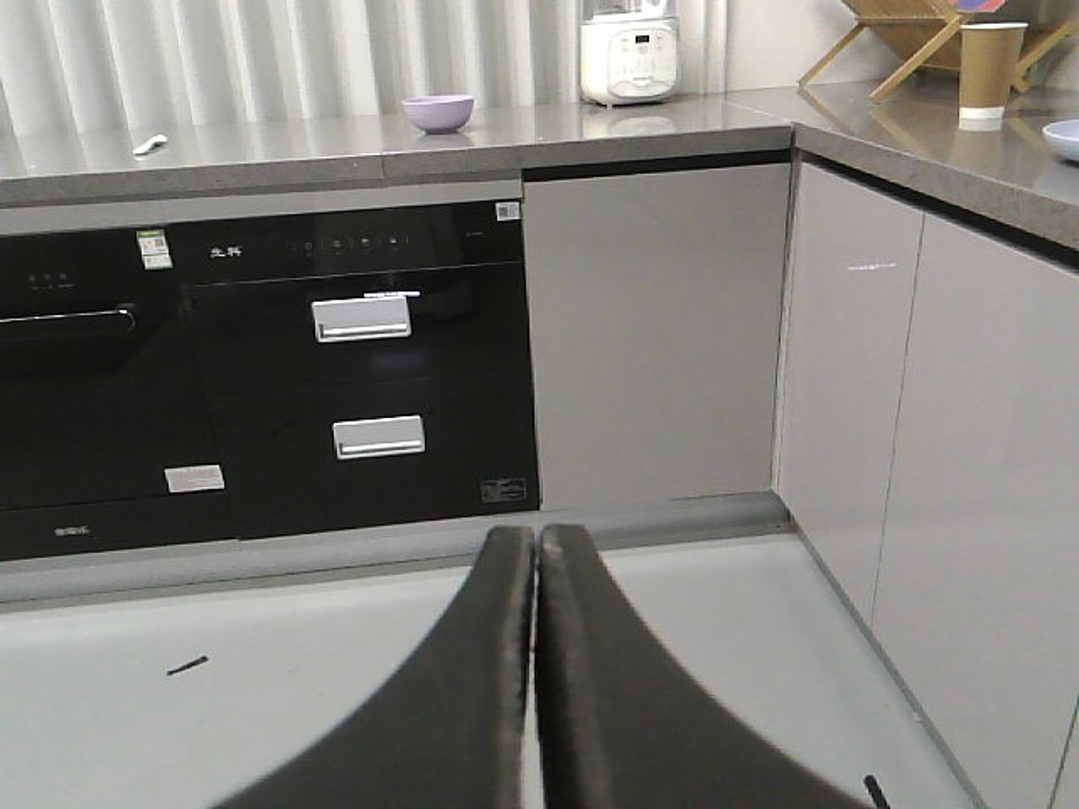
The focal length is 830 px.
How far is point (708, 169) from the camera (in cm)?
141.8
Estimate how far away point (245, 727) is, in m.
1.329
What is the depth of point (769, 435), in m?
1.599
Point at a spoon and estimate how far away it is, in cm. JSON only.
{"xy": [149, 147], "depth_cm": 152.5}
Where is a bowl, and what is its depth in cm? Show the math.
Position in the image: (440, 113)
Opposite edges: (405, 114), (471, 114)
Span in pixels = 471 - 405 = 66 px
Physical span ≈ 11.9 cm
Distance from the camera = focal length · physical span / span in pixels = 830 · 11.9 / 66 = 149.7 cm
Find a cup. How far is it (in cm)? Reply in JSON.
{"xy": [993, 71], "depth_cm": 124.7}
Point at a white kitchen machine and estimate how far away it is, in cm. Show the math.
Position in the image: (628, 58)
Opposite edges: (580, 53), (678, 53)
Span in pixels = 678 - 580 = 98 px
Physical span ≈ 20.7 cm
Distance from the camera = focal length · physical span / span in pixels = 830 · 20.7 / 98 = 175.3 cm
